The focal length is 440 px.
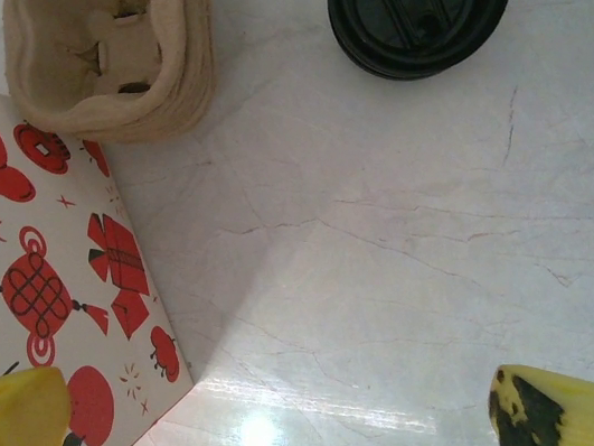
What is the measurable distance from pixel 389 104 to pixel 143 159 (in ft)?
0.565

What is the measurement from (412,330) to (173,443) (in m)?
0.187

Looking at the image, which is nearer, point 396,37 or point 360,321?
point 396,37

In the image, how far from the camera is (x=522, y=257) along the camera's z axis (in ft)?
0.850

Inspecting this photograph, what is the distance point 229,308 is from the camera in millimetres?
298

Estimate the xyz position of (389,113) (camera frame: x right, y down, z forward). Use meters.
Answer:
(0.056, -0.067, 0.272)

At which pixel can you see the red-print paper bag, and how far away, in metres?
(19, 277), 0.181 metres

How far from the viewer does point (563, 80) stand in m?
0.252

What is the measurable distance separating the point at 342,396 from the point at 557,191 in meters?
0.176

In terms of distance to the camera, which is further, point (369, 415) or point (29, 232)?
point (369, 415)

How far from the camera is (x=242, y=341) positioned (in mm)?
296

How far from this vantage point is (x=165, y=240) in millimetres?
307

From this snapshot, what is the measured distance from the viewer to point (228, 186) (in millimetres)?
295

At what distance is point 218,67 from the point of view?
0.294 metres

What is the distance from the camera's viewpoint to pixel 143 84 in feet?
0.837

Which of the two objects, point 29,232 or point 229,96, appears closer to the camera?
point 29,232

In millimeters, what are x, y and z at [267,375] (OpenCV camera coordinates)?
(-20, 102, 293)

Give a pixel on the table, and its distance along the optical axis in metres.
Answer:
[389, 289], 0.275 metres
